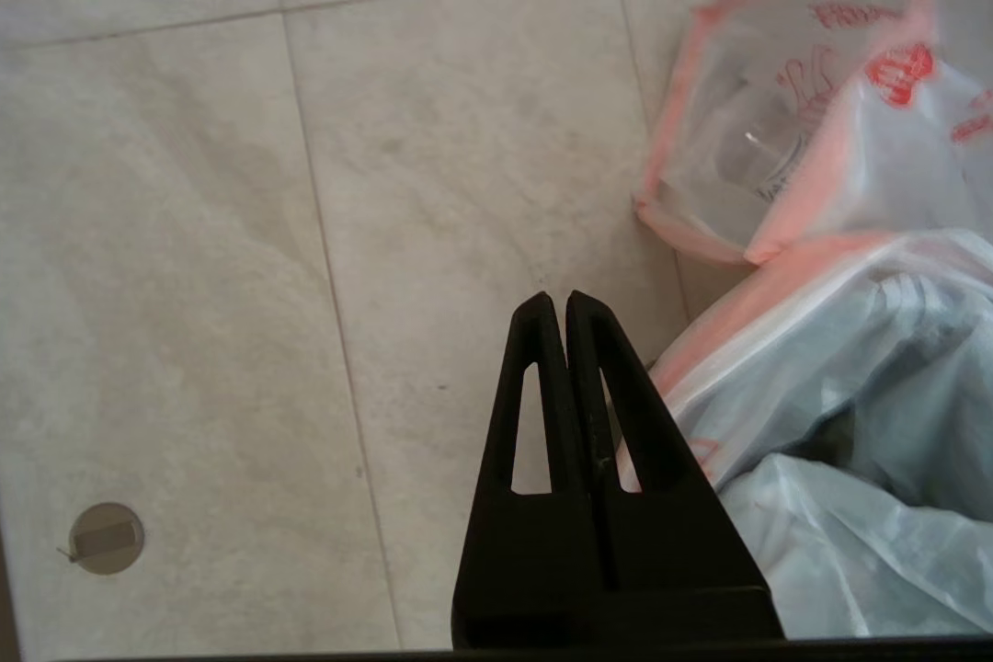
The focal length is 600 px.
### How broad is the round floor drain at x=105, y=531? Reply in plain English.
A gripper closing on the round floor drain at x=105, y=531 needs an opening of about 63 millimeters.

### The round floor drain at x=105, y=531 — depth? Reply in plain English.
The round floor drain at x=105, y=531 has a depth from the camera of 513 millimeters.

